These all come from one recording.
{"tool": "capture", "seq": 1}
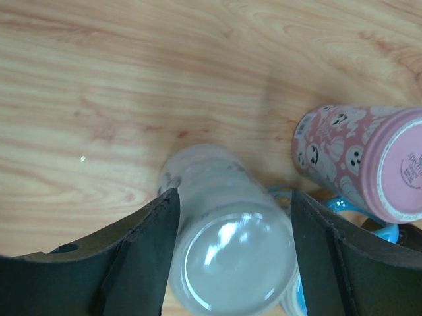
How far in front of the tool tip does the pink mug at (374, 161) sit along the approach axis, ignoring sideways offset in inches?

1.5 inches

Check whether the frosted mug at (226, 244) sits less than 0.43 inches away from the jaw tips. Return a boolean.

False

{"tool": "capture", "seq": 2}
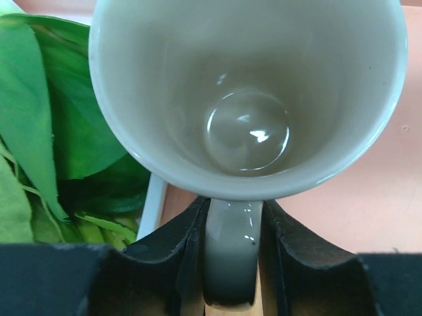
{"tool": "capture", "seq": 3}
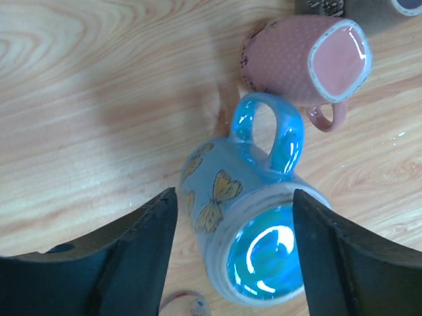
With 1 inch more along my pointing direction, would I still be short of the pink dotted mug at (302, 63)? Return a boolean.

True

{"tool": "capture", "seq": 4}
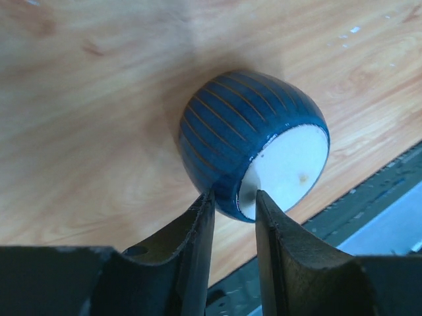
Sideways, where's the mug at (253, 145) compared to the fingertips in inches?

Right 0.3 inches

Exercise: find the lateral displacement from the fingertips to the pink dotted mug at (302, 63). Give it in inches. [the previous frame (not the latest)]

Right 1.6 inches

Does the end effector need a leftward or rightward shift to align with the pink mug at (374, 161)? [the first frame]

Right

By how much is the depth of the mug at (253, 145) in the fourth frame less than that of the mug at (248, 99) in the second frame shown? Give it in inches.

1.7 inches

